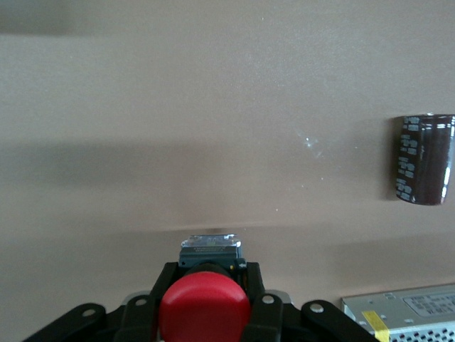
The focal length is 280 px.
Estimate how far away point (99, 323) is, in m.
0.106
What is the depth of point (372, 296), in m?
0.227
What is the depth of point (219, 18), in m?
0.176
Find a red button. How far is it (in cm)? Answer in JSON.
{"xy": [204, 308], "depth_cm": 11.3}
